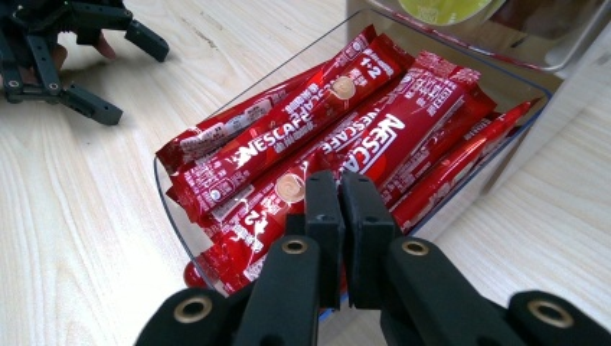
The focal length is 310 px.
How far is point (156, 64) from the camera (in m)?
0.334
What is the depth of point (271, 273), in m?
0.061
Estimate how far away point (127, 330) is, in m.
0.174
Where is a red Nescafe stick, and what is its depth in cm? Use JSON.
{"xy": [434, 186], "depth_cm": 13.0}
